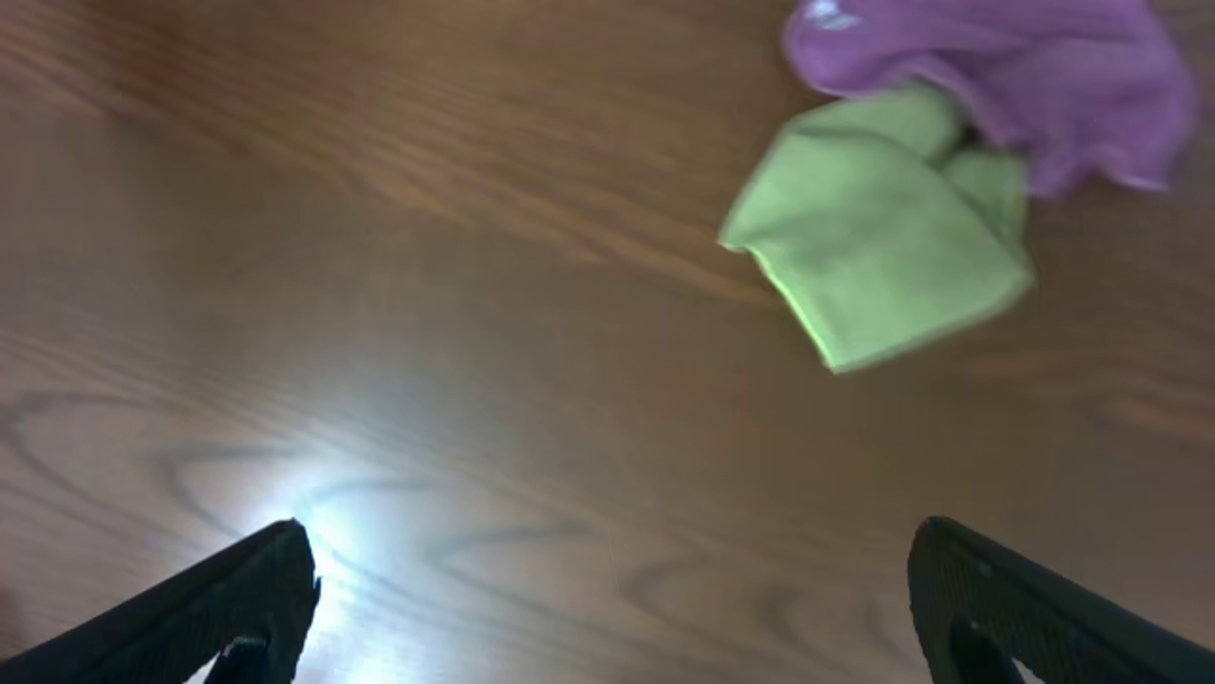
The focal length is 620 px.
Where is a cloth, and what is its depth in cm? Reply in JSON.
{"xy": [876, 219], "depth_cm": 40.6}
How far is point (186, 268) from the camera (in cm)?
42.3
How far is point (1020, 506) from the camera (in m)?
0.45
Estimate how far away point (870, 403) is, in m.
0.44
